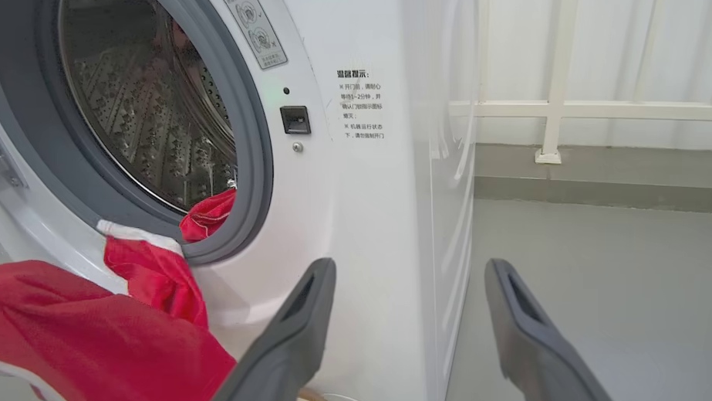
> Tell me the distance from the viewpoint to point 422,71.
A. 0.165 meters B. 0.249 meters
B
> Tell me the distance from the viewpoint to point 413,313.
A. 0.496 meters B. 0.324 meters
B
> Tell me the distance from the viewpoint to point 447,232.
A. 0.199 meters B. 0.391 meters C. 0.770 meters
B
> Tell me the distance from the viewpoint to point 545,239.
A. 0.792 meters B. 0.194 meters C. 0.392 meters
A
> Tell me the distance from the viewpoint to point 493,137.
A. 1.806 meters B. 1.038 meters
B
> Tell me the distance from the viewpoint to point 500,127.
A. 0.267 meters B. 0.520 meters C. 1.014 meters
C
